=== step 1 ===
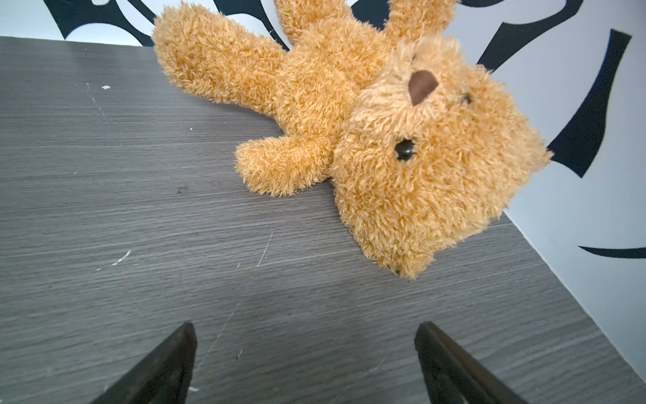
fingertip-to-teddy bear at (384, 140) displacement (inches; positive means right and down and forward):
[+1.9, -2.3, +3.0]
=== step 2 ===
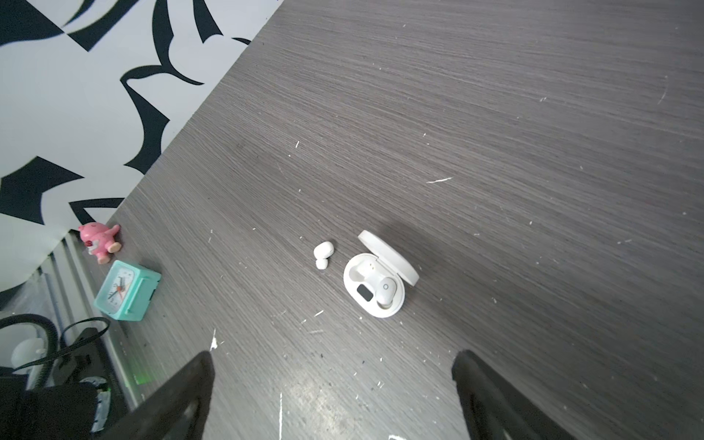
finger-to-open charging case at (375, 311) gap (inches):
4.9
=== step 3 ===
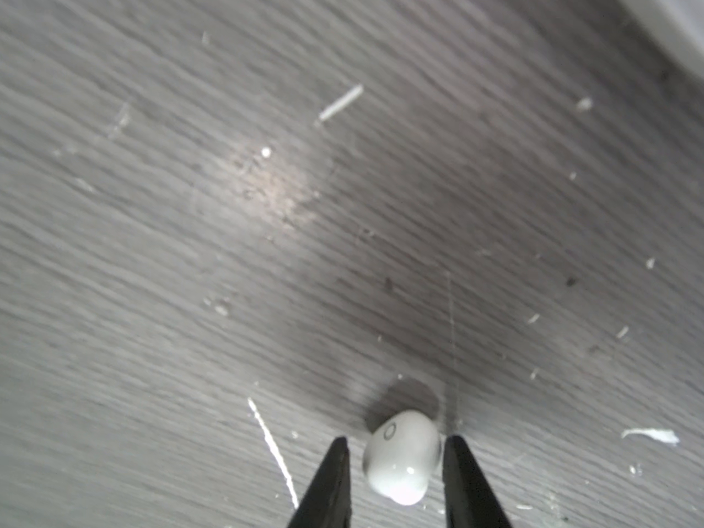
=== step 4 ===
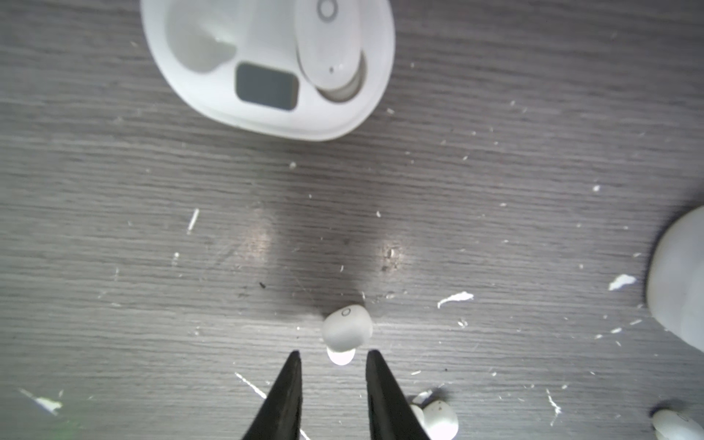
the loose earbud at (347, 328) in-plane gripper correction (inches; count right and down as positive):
[+0.2, -0.1]
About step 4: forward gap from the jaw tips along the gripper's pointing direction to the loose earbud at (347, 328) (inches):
0.5
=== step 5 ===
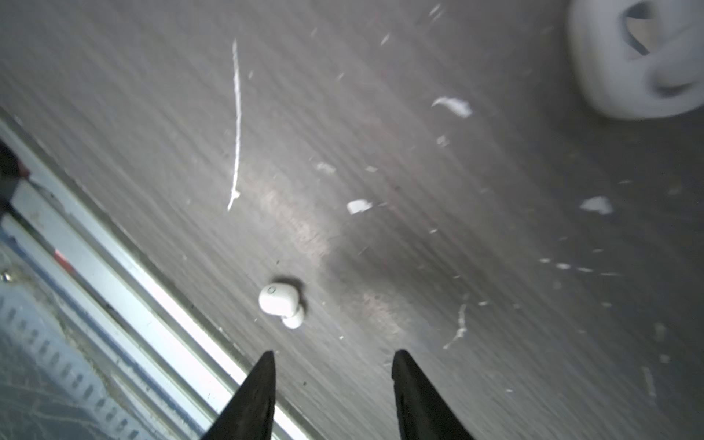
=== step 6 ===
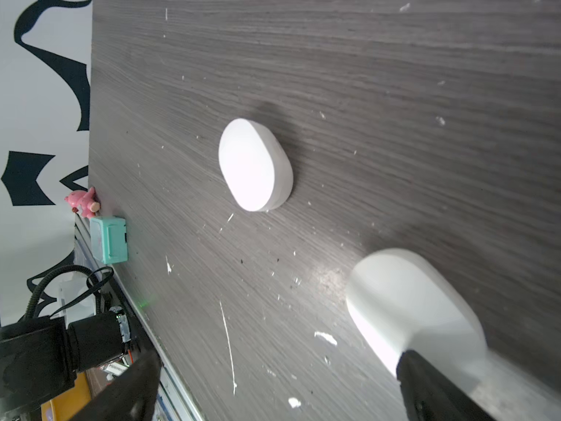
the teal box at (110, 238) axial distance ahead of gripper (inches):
9.6
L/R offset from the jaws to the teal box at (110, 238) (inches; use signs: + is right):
-9.3
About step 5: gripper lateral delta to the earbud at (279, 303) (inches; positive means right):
-1.1
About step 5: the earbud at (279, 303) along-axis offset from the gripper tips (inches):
1.5
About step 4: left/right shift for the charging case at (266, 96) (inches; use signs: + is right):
-0.6
